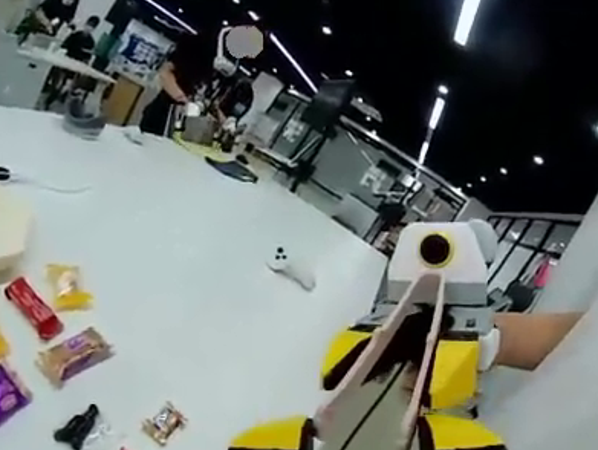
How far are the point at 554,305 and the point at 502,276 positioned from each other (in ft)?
9.518

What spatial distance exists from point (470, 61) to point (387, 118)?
2.833m

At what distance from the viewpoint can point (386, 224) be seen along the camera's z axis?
16.799ft

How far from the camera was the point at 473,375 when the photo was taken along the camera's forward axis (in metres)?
0.120

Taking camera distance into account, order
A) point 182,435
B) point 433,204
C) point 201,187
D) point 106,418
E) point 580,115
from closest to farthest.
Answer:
point 106,418, point 182,435, point 201,187, point 580,115, point 433,204

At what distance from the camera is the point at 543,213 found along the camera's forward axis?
169.78 inches

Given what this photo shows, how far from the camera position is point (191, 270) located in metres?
0.539

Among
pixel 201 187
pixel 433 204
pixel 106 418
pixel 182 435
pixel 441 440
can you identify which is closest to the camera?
pixel 441 440

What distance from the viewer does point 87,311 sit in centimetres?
31.3

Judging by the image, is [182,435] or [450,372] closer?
[450,372]

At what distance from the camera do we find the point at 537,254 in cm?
386.4

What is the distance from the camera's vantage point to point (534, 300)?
2228 mm

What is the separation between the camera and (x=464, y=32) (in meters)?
2.058

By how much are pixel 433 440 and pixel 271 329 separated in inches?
17.62

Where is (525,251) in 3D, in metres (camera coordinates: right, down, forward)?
(3.583, 0.342, 4.231)

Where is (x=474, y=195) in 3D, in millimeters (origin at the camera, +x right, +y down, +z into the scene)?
(3309, -650, 5501)

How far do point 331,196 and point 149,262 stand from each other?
5.417 m

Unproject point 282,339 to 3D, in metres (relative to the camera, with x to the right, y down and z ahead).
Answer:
(-0.031, 0.181, 0.498)

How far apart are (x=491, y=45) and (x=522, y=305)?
250.4 centimetres

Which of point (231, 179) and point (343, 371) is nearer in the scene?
point (343, 371)

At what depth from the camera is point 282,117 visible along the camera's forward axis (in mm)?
5689

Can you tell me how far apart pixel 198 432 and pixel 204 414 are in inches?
1.08

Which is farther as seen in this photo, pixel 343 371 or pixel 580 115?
pixel 580 115
